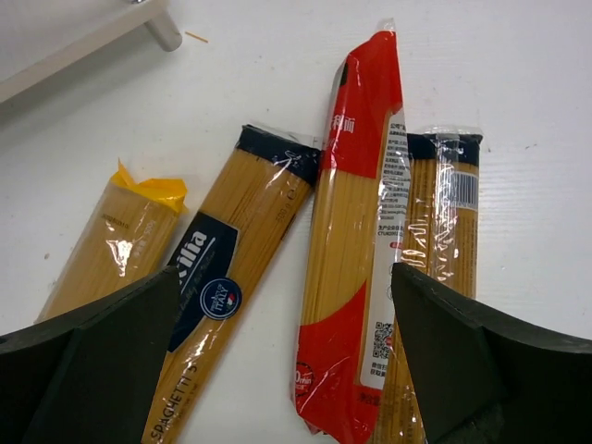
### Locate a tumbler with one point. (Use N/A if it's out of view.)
N/A

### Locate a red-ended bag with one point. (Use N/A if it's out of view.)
[356, 184]

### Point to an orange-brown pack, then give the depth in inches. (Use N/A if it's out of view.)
[445, 222], 10 in

